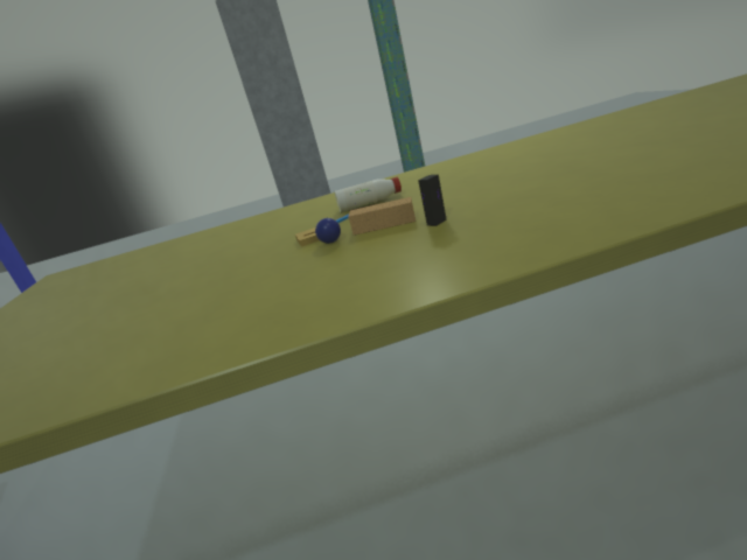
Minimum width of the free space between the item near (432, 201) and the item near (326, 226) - 0.132 m
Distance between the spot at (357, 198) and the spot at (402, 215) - 0.174 m
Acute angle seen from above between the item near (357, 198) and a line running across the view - 13 deg
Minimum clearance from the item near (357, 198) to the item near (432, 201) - 0.199 m
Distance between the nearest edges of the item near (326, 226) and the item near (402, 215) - 0.017 m
